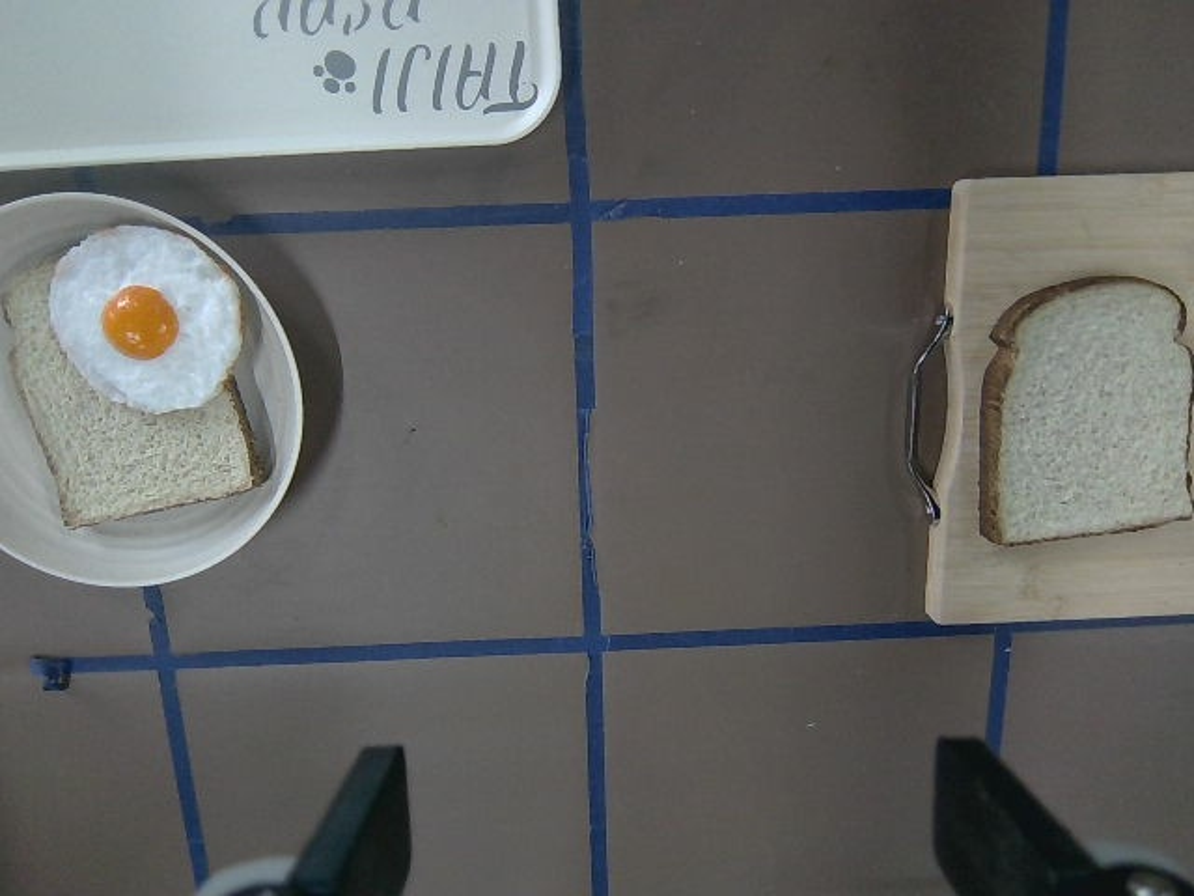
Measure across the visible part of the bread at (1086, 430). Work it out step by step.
True size ≈ 13.3 cm
Edges: (1086, 279), (1086, 534)
Apparent size = 534 - 279 = 255 px
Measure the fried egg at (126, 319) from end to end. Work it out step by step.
True size ≈ 9.0 cm
Edges: (51, 319), (239, 319)
Apparent size = 239 - 51 = 188 px
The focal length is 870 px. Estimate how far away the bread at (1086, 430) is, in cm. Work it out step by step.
Distance = focal length · true size / apparent size = 870 · 13.3 / 255 = 45.4 cm
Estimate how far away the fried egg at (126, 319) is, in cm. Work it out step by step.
Distance = focal length · true size / apparent size = 870 · 9.0 / 188 = 41.6 cm
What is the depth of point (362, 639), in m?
0.489
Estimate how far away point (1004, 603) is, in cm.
47.9
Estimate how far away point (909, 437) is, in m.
0.466
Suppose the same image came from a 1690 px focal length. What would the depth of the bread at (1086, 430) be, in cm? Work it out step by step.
Distance = focal length · true size / apparent size = 1690 · 13.3 / 255 = 88.1 cm
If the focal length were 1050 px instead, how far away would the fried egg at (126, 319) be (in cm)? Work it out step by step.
Distance = focal length · true size / apparent size = 1050 · 9.0 / 188 = 50.3 cm
